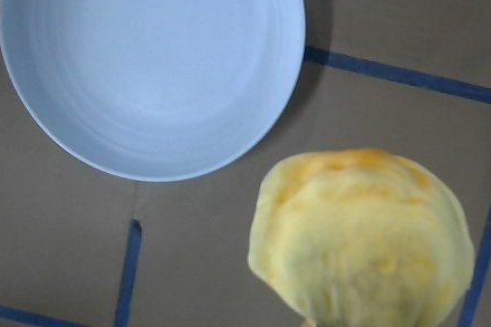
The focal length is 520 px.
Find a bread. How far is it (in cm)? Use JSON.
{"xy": [359, 241], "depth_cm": 13.0}
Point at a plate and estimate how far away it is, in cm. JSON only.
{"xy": [152, 7], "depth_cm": 34.7}
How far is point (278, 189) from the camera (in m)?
0.152
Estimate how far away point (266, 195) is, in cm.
15.6
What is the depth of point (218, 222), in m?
0.371
